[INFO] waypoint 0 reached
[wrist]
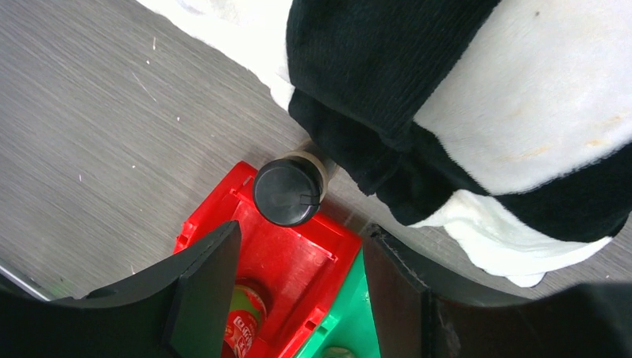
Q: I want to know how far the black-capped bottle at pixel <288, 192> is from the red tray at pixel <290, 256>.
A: 14.3 cm
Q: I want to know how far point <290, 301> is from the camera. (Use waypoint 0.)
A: 33.4 cm
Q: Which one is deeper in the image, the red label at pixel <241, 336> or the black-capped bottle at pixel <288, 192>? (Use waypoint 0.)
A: the red label
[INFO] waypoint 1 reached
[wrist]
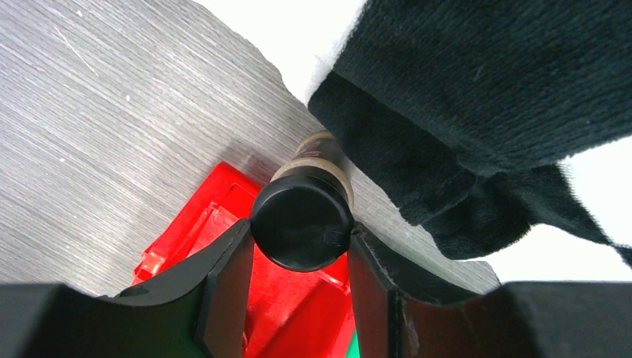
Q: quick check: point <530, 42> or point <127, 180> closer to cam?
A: point <530, 42>
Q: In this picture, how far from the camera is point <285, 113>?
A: 22.4 cm
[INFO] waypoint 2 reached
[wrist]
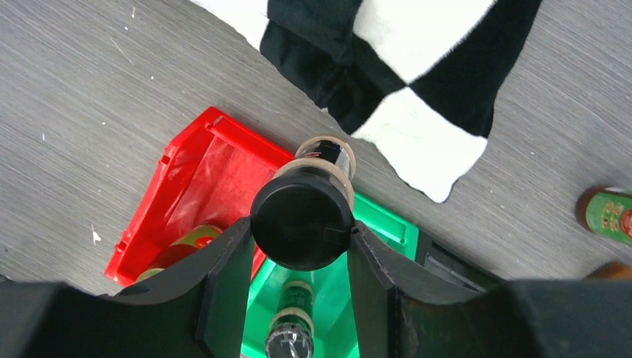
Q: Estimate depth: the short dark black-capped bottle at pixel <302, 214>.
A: 13.0 cm
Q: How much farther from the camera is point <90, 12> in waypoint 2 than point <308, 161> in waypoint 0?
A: 14.0 cm
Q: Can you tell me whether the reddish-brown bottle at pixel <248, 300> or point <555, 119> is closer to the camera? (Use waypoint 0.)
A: point <555, 119>
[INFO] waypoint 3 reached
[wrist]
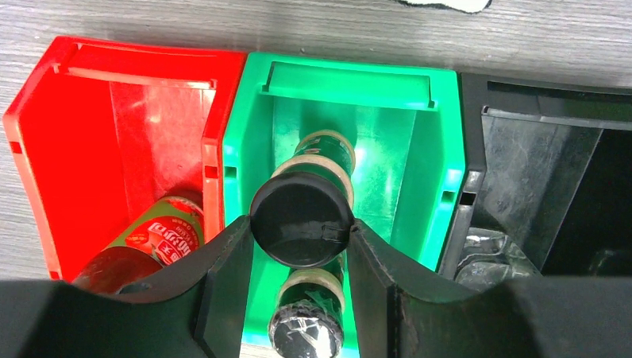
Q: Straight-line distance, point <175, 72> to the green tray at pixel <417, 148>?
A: 15.5 cm
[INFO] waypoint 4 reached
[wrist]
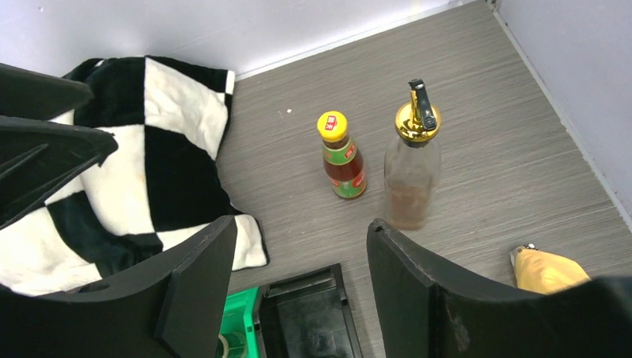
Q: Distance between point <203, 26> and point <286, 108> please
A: 19.6 cm
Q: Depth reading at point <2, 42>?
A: 52.0 cm
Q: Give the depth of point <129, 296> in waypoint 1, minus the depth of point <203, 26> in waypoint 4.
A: -51.7 cm
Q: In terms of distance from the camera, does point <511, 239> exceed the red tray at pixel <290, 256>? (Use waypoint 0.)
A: no
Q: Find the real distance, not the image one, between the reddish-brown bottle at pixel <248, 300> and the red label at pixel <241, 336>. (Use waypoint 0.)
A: 3.5 cm
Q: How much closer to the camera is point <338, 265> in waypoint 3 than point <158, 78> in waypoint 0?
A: 8.4 cm
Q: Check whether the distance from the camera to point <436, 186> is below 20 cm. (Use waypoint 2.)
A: no
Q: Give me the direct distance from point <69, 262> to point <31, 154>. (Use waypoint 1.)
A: 9.1 cm
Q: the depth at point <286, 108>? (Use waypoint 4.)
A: 62.2 cm
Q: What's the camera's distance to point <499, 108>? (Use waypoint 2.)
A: 36.5 cm
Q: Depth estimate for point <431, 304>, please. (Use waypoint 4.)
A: 7.5 cm
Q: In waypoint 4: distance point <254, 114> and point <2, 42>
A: 40.4 cm
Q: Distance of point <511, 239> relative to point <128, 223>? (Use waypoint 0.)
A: 34.7 cm
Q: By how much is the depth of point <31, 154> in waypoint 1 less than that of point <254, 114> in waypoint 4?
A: 38.9 cm
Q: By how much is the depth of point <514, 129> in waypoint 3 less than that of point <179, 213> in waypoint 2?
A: 13.8 cm
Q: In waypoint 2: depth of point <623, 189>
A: 34.7 cm
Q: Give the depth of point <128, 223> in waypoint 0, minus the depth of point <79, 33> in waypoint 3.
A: 12.1 cm
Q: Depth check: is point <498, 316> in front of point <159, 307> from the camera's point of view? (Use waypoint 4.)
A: yes
